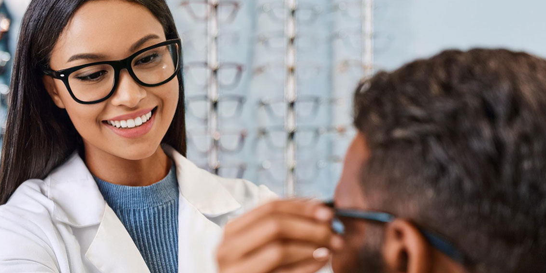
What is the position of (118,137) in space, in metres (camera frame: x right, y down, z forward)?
(-0.34, 0.00, 1.27)

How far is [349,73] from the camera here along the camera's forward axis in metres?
2.93

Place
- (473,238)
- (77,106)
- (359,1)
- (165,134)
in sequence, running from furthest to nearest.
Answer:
1. (359,1)
2. (165,134)
3. (77,106)
4. (473,238)

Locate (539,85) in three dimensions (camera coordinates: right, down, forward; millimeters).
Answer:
(284, -54, 626)

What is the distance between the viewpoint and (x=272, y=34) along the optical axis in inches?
109

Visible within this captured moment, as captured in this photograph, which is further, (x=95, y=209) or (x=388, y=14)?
(x=388, y=14)

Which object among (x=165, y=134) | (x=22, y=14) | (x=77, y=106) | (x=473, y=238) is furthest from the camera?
(x=22, y=14)

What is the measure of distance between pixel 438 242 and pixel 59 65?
915mm

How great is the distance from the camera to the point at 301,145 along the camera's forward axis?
2.95 metres

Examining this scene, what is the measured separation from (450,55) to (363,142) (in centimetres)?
15

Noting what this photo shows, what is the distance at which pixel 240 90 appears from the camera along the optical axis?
290 centimetres

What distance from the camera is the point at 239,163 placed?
9.18 ft

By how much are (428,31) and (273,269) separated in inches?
97.7

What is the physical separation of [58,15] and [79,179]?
0.38m

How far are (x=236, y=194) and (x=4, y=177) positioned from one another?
1.86 feet

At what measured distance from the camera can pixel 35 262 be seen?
3.79ft

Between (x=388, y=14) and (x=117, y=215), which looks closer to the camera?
(x=117, y=215)

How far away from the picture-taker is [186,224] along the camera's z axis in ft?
4.59

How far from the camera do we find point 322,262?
26.2 inches

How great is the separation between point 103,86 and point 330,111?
1928 millimetres

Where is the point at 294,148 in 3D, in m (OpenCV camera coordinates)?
(0.10, 0.06, 2.69)

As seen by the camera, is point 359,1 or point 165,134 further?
point 359,1

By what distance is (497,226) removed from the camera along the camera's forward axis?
0.62 m
